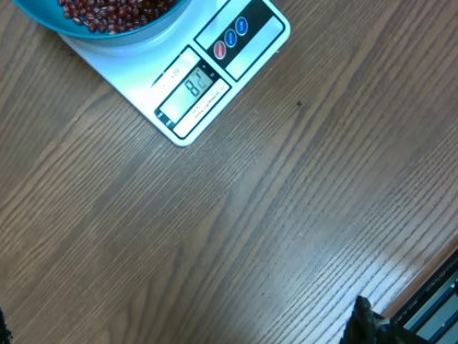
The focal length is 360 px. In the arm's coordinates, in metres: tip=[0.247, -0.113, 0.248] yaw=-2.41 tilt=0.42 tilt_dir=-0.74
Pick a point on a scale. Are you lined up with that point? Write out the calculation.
Scale: pixel (180, 66)
Where the gripper would land: (192, 222)
Gap right in the picture ≈ -0.011 m
Gap up in the picture ≈ 0.146 m
Picture right, in the arm's axes = (cos(yaw), sin(yaw)) = (cos(-2.41), sin(-2.41)) = (-0.744, -0.668)
Picture up, in the arm's axes = (-sin(yaw), cos(yaw)) = (0.668, -0.744)
Move = gap right × picture right + gap up × picture up = -0.011 × (-0.744, -0.668) + 0.146 × (0.668, -0.744) = (0.106, -0.101) m
Goal = tip + move = (0.247, -0.113) + (0.106, -0.101) = (0.353, -0.214) m
Length of the move = √(0.106² + (-0.101)²) = 0.146 m
Lined up (within 0.02 m)? 0.146 ≥ 0.02, so no
